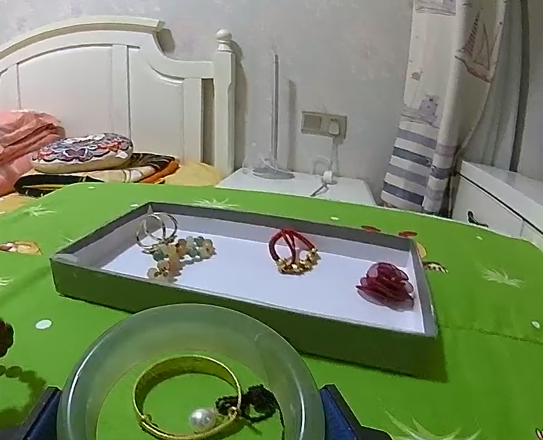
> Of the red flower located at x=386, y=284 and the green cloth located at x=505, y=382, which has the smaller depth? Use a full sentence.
Between the red flower located at x=386, y=284 and the green cloth located at x=505, y=382, the one closer to the camera is the green cloth.
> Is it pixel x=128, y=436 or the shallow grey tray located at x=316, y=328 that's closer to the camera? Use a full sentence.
From the camera's viewpoint, the closer of pixel x=128, y=436 and the shallow grey tray located at x=316, y=328 is pixel x=128, y=436.
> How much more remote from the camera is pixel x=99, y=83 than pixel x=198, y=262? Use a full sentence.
Along the optical axis, pixel x=99, y=83 is offset behind pixel x=198, y=262 by 1.155 metres.
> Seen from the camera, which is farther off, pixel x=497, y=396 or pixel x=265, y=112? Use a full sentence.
Comparing pixel x=265, y=112 and pixel x=497, y=396, the more distant object is pixel x=265, y=112.
